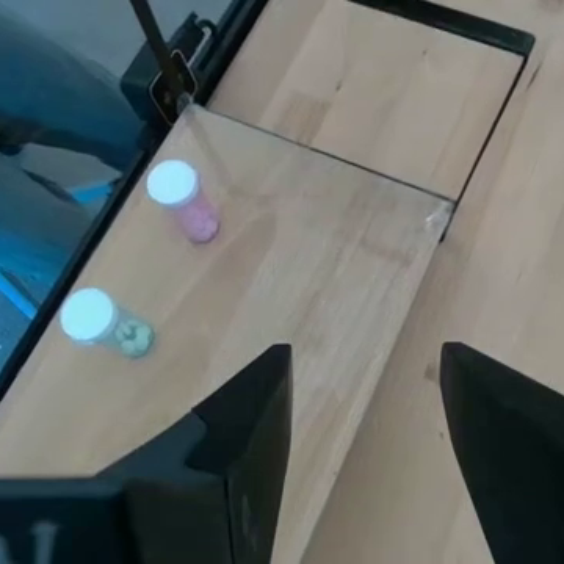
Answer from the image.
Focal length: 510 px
Fingertips to the small white-capped medicine bottle @ (97, 323): how far? (Unit: cm) Digits only. 18.1
how far is the pink bottle @ (174, 182) away from the gripper tips
(Unit: cm) Digits only. 19.3
